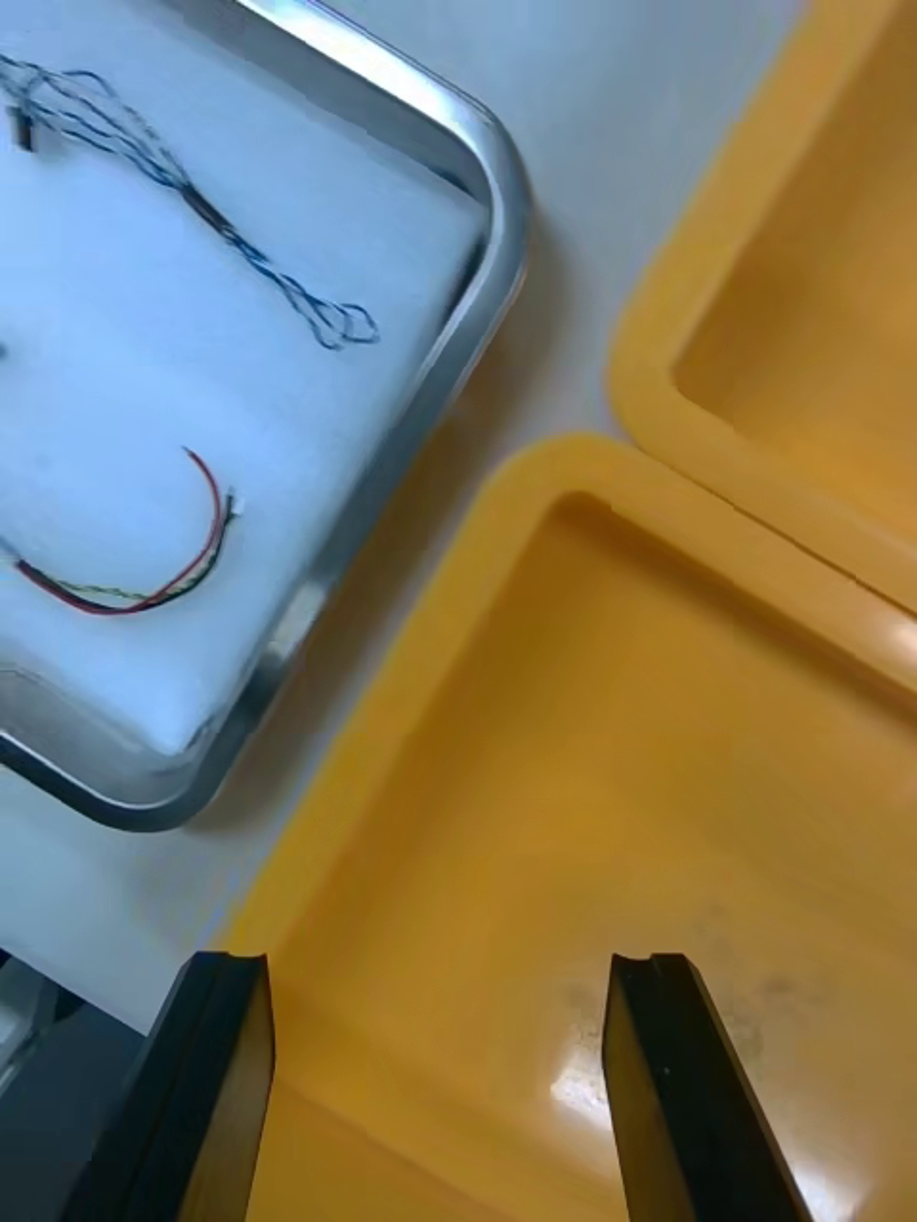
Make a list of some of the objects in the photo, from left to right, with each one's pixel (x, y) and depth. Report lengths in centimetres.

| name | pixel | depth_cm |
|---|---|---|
| blue twisted wire bundle | [77, 105] | 24.1 |
| white foam sheet | [132, 337] | 25.3 |
| red and black wire | [203, 564] | 26.5 |
| silver metal tray | [341, 67] | 20.7 |
| yellow plastic tray | [625, 713] | 26.1 |
| yellow plastic tray | [768, 354] | 23.2 |

